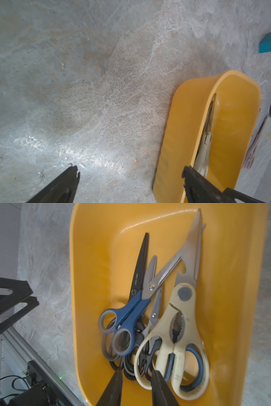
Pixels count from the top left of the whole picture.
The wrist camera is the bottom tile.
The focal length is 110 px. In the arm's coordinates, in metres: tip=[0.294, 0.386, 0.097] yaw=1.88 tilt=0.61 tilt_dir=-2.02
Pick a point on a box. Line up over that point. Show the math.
Box: pixel (93, 256)
Where the gripper would land: (154, 353)
Error right in the picture ≈ -0.085 m
Error up in the picture ≈ 0.113 m
Picture right, in the arm's axes = (cos(yaw), sin(yaw)) = (cos(1.88), sin(1.88)) = (-0.304, 0.953)
Picture up, in the arm's axes = (-sin(yaw), cos(yaw)) = (-0.953, -0.304)
Move = error right * picture right + error up * picture up = -0.085 * (-0.304, 0.953) + 0.113 * (-0.953, -0.304) = (-0.082, -0.115) m
New position = tip + move = (0.294, 0.386) + (-0.082, -0.115) = (0.212, 0.271) m
Length of the move = sqrt((-0.082)^2 + (-0.115)^2) = 0.141 m
Already lined up (within 0.02 m)? 0.141 >= 0.02, so no
